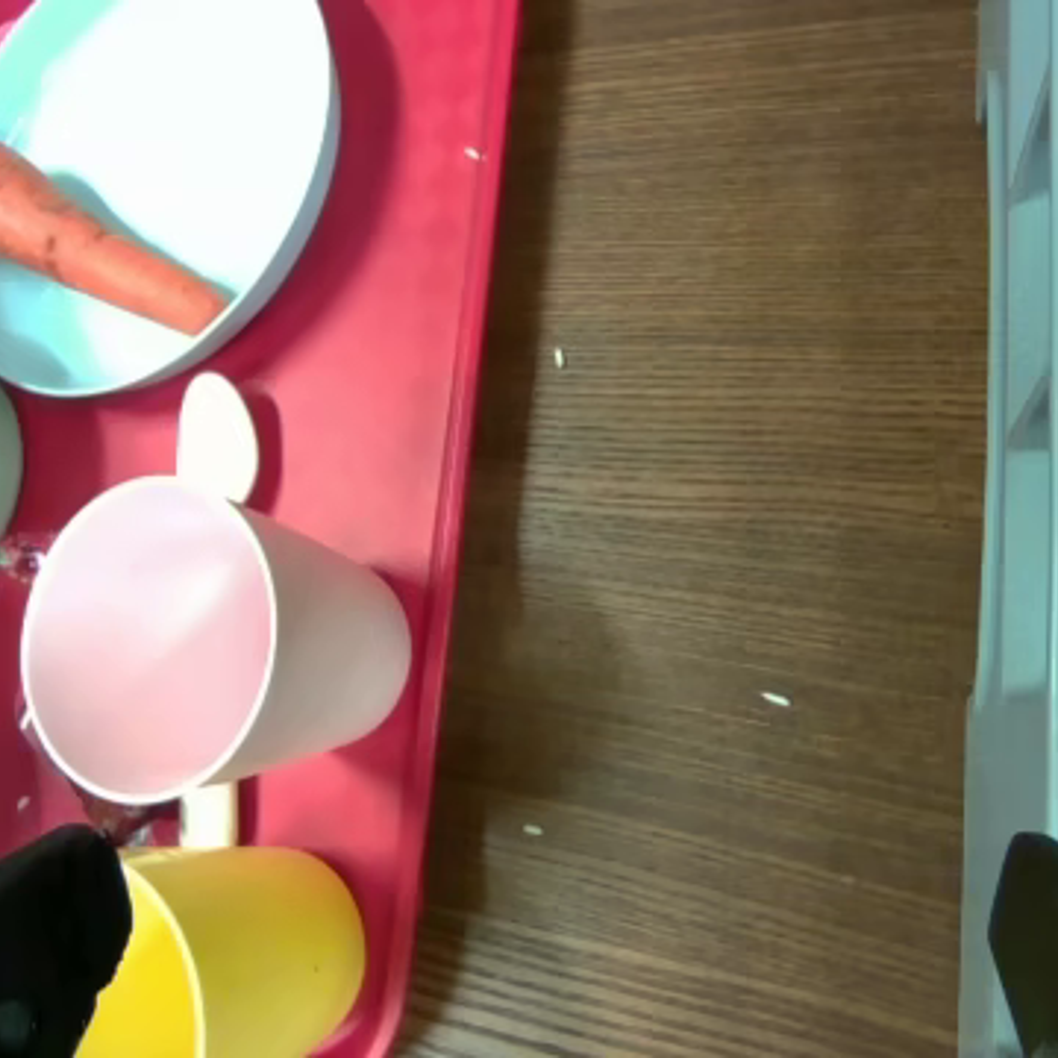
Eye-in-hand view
Query: An arrow in the image starts at the carrot and ends at the pink cup. Ignoring vertical movement, which way does it point, left or right?
Result: right
Query: If a scanner read this picture from top to bottom, which of the carrot or the pink cup would get scanned first?
Result: the carrot
Query: If this picture were rotated 90 degrees clockwise, which of the carrot or the pink cup would be further left?
Result: the pink cup
Query: To stack the pink cup on top of the carrot, which way across the picture must the pink cup be moved, left or right?
Result: left
Query: Poking the red serving tray seen at x=354, y=362 so it moves away from the image's vertical centre line: left or right side?
Result: right
